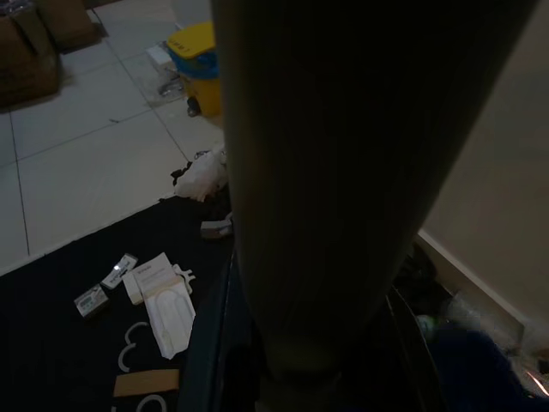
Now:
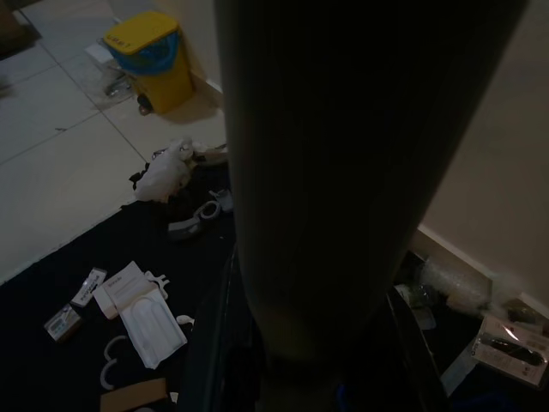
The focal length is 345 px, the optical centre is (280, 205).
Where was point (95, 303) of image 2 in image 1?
[123, 287]
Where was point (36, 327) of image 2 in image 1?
[67, 302]
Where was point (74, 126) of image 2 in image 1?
[126, 119]
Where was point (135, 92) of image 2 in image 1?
[186, 94]
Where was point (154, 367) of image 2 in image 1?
[170, 358]
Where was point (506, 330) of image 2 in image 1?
[536, 382]
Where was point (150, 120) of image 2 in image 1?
[197, 122]
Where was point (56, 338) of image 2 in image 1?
[83, 314]
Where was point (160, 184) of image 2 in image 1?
[200, 183]
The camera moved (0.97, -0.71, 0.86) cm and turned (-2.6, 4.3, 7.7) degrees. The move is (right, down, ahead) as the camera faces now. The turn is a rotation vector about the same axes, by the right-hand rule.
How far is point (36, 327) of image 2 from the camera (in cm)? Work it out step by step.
In image 1: (67, 302)
Lens distortion: too large to triangulate
Depth by eye ≈ 45.7 cm
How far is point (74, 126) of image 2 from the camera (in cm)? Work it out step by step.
In image 1: (126, 119)
Lens distortion: small
Corrected for the turn = (126, 119) rotated by (2.6, -4.3, -7.7) degrees = (80, 123)
Disparity in x = 80 - 74 = 6 px, too small to triangulate
Depth by eye ≈ 72.3 cm
